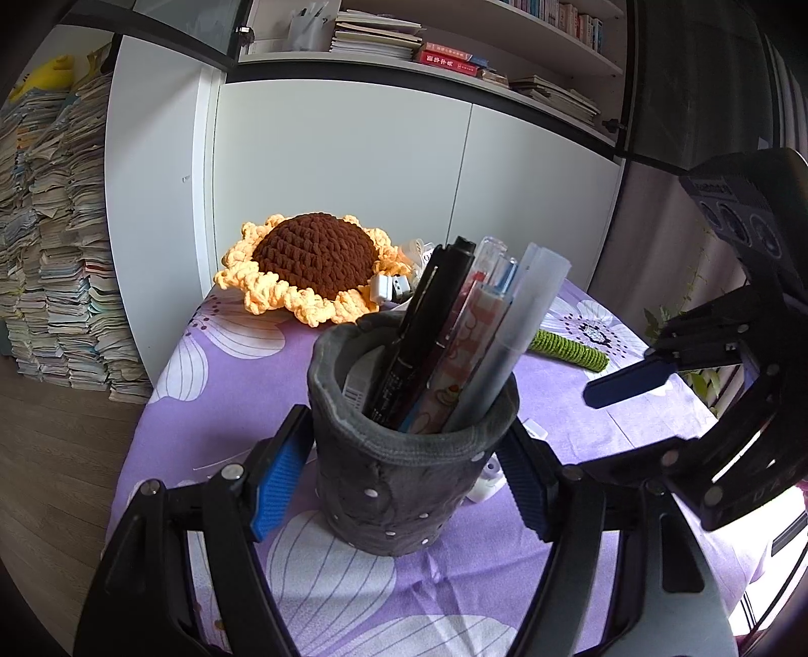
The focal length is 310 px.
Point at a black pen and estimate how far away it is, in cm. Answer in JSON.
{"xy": [450, 268], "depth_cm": 9.1}
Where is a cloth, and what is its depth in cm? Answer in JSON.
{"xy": [208, 386], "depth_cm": 19.7}
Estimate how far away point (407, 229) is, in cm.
65.9
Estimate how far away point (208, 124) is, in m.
0.410
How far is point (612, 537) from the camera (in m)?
0.132
